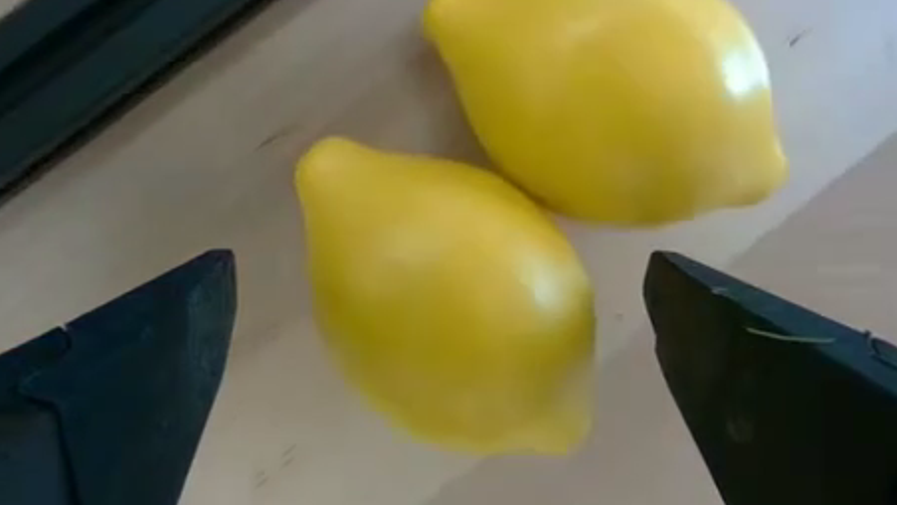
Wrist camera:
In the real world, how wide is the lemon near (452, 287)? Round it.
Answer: about 4 cm
